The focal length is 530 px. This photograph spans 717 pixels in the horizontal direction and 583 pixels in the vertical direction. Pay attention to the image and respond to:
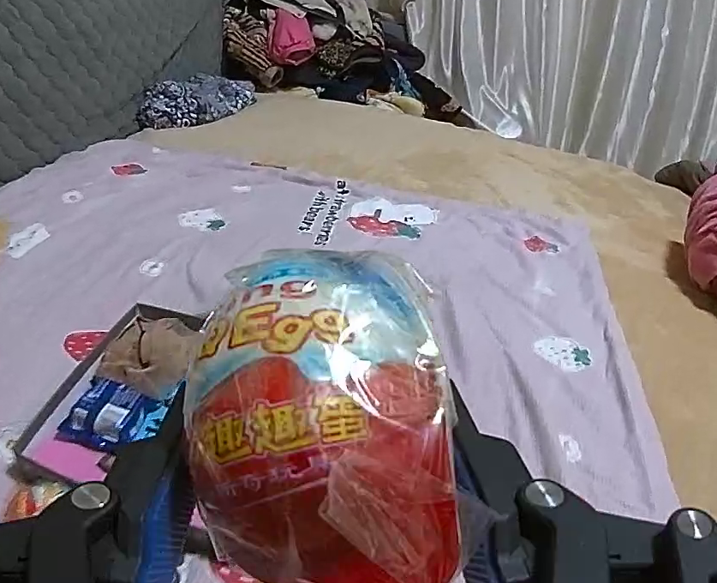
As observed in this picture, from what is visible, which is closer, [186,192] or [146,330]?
[146,330]

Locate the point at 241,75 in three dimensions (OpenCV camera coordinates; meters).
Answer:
(-0.412, -0.769, 1.732)

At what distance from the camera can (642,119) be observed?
2406 mm

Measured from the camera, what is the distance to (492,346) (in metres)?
0.591

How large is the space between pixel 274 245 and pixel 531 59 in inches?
84.15

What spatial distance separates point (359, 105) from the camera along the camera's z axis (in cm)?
164.6

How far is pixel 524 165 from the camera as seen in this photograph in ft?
4.333

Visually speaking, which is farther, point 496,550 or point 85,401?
point 85,401

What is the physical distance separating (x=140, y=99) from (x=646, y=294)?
1.257 m

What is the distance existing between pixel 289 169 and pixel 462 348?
1.842 feet

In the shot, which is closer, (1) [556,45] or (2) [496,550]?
(2) [496,550]

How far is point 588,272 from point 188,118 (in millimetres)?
1013

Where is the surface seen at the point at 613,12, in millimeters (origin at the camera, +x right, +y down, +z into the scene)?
(1321, -1371, 2160)

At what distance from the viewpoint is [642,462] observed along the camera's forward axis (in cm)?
45.6

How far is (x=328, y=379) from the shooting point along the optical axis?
81 millimetres

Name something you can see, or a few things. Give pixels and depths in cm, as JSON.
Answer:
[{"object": "tray", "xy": [50, 420], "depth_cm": 39.0}, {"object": "blue packet", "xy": [110, 417], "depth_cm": 39.7}, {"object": "plastic-wrapped toy egg", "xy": [325, 429], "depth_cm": 7.6}]

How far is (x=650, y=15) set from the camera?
213.4 centimetres

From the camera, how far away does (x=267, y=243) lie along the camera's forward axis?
72.6 centimetres
